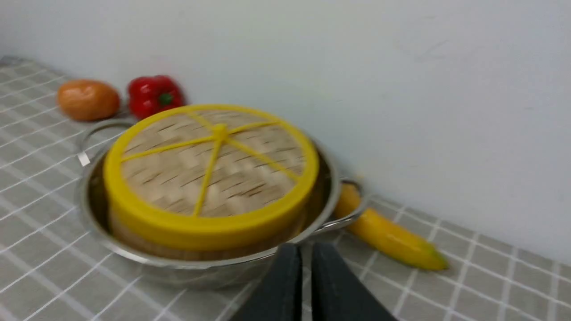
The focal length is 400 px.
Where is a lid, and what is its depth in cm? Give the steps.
Position in the image: (211, 172)
Opposite edges: (105, 183), (317, 172)
Size in pixels = √((317 − 105)² + (183 − 172)²) = 212 px
True size ≈ 21.4 cm
Depth = focal length × true size ÷ size in pixels = 400 × 21.4 ÷ 212 = 40.4 cm
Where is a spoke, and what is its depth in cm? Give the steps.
Position in the image: (234, 143)
Opposite edges: (227, 138), (298, 178)
Size in pixels = √((298 − 227)² + (178 − 138)²) = 81 px
True size ≈ 8.7 cm
Depth = focal length × true size ÷ size in pixels = 400 × 8.7 ÷ 81 = 43.0 cm
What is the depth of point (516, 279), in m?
0.468
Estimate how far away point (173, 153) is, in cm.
41.7
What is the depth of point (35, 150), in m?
0.569
